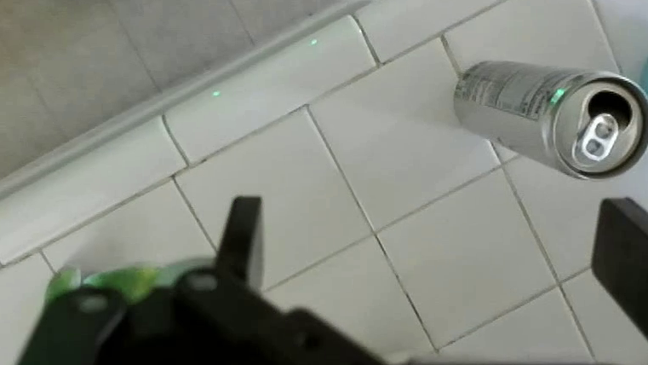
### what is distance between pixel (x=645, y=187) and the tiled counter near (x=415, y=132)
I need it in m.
0.192 meters

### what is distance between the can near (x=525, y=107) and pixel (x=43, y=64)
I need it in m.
1.213 meters

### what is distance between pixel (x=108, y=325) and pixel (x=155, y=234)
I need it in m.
0.370 meters

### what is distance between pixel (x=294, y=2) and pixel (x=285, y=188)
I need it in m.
0.969 meters

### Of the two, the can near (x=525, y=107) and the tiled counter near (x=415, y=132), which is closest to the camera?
the can

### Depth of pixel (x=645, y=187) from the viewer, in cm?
49.5 centimeters

